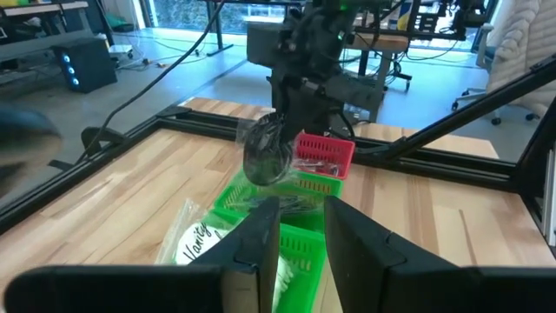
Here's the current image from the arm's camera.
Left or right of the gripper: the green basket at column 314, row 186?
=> right
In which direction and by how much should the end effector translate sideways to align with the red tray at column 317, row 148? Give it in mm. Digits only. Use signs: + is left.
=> -58
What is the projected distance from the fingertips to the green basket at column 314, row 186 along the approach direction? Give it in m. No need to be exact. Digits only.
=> 0.29
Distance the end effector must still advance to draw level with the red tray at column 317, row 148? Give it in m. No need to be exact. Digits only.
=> 0.40
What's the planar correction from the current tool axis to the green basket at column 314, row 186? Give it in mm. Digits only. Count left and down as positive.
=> (-40, 128)
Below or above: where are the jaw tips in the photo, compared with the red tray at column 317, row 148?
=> below
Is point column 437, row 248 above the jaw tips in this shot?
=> no
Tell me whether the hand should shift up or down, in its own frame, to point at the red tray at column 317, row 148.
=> down
